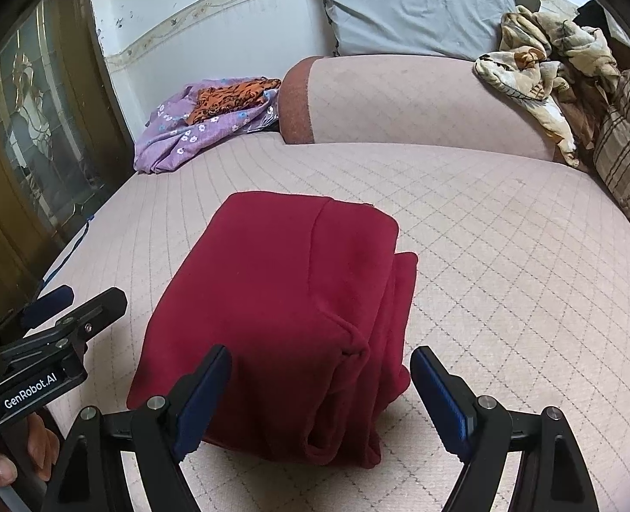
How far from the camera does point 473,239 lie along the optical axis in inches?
10.57

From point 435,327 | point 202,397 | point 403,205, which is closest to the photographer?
point 202,397

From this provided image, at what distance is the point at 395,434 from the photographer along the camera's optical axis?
14.1 centimetres

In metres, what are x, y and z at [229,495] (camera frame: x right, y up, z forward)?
(-0.060, -0.161, 0.119)

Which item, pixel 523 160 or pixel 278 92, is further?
pixel 278 92

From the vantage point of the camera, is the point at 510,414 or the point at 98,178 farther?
the point at 98,178

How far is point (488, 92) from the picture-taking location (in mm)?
416

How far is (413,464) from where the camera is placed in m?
0.122

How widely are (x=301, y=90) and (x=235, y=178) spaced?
0.909ft

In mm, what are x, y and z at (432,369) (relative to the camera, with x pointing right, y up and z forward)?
(45, -42, 88)

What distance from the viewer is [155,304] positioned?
0.266 meters

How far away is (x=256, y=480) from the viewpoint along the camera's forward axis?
12.8cm

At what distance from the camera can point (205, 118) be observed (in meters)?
0.638

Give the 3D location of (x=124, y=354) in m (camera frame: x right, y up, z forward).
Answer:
(-0.205, -0.101, 0.217)

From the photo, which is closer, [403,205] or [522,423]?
[522,423]

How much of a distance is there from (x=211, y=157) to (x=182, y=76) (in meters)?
0.590

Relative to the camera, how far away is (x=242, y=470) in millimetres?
134

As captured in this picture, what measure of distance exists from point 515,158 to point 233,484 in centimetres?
68.3

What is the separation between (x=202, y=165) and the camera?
55.3cm

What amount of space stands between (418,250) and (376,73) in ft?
1.528

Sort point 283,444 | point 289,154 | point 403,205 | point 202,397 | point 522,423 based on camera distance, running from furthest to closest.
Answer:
point 289,154 → point 403,205 → point 283,444 → point 202,397 → point 522,423

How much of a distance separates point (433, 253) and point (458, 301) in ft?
0.210

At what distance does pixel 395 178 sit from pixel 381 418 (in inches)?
13.30
